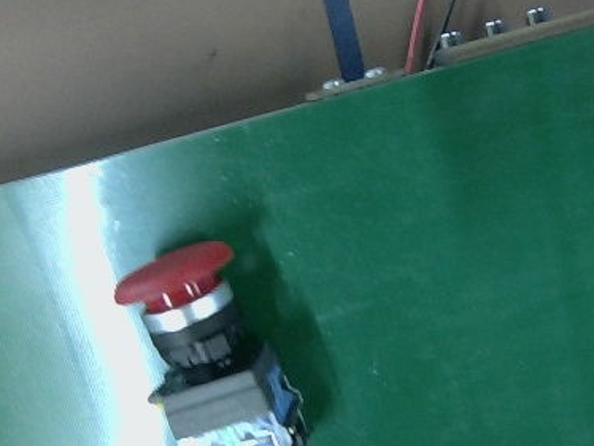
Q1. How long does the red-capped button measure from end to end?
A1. about 34 mm

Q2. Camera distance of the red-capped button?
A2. about 230 mm

